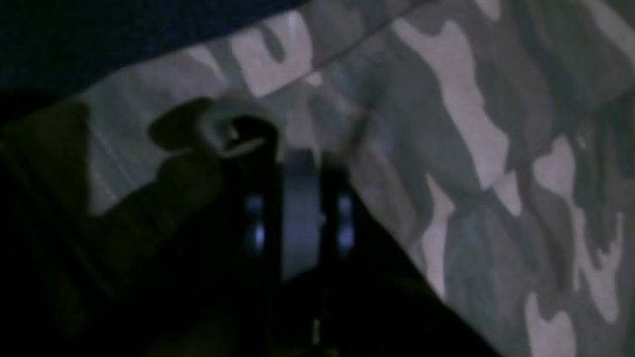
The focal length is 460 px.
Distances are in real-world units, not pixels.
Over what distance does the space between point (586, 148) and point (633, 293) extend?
0.055m

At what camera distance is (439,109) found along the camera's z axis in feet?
0.482

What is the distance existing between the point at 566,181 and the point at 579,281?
35 millimetres

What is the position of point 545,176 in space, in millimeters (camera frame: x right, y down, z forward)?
(78, 0, 164)

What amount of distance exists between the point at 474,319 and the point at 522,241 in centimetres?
3.2

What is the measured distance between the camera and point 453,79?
0.148m

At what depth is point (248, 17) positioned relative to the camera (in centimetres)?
14.5

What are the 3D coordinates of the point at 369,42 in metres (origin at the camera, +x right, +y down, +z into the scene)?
(0.015, -0.041, 0.146)

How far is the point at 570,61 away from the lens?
0.158 meters

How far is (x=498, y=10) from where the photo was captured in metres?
0.154

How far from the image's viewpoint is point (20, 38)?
0.130 meters

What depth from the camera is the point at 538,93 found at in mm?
154

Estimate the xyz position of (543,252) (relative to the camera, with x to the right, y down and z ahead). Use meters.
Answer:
(0.077, 0.026, 0.161)

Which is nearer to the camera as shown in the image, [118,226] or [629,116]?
[118,226]

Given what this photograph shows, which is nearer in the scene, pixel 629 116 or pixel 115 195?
pixel 115 195

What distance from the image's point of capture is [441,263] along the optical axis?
0.150 meters

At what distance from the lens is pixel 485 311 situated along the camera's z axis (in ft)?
0.501

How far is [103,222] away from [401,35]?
103mm

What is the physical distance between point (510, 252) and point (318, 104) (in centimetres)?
8.1
